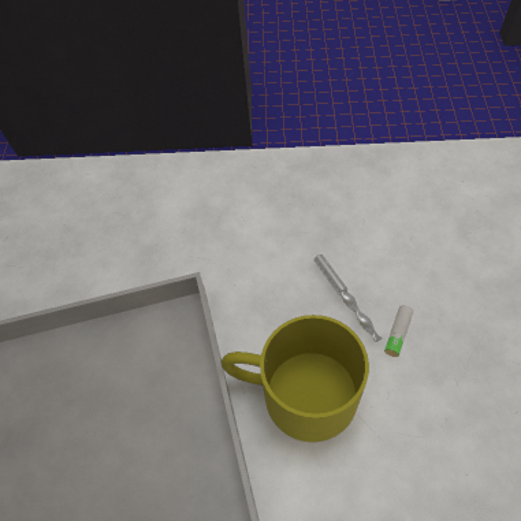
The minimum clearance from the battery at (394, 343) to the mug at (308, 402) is 3.7 cm.
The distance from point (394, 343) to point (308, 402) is 9.7 cm.
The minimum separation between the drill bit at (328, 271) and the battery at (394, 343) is 0.5 cm.
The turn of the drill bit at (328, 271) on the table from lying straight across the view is 61°.
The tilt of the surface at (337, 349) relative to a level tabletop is 90°.
